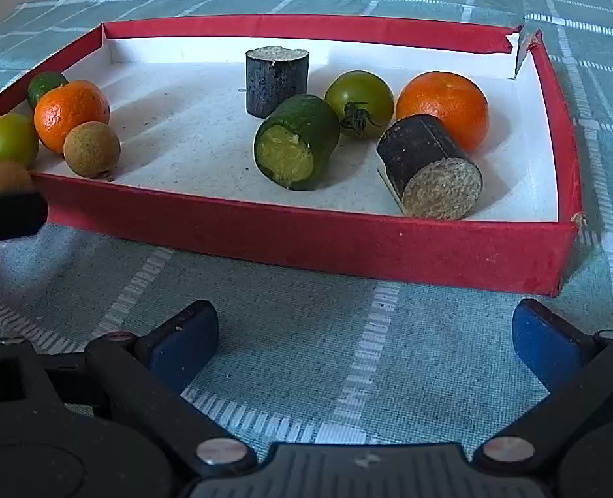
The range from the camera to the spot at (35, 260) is 19.7 centimeters.
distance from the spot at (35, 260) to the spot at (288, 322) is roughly 12.1 centimeters
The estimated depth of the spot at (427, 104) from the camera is 21.1 centimeters.
